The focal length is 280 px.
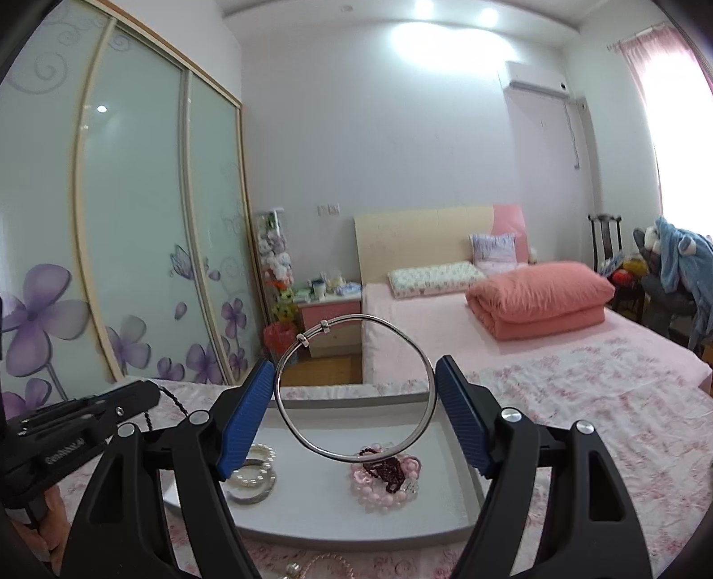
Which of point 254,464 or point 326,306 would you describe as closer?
point 254,464

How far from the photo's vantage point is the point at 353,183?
213.5cm

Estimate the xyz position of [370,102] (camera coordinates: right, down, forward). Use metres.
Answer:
(0.122, -1.581, 1.958)

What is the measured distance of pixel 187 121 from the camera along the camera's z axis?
3.970 feet

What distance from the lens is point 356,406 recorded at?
13.85 inches

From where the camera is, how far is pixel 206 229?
1.549m

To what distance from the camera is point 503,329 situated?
1.078m

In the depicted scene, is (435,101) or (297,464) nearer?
(297,464)

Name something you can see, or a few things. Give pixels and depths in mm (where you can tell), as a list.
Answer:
- tray (438, 484): 224 mm
- dark red bead strand (386, 469)
- pearl strand (321, 565)
- pearl bracelet (256, 480)
- silver bangle (428, 379)

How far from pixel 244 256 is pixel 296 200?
622 millimetres

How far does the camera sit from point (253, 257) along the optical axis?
223.0 centimetres

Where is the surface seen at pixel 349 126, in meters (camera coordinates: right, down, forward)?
(-0.059, -1.354, 2.018)

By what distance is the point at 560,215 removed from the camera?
2.106 metres

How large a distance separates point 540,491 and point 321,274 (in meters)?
2.221

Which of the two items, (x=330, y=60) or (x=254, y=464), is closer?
(x=254, y=464)

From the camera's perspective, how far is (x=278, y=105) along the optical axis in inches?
77.62

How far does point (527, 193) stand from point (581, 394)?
241.4 cm

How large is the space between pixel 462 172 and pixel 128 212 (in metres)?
2.342
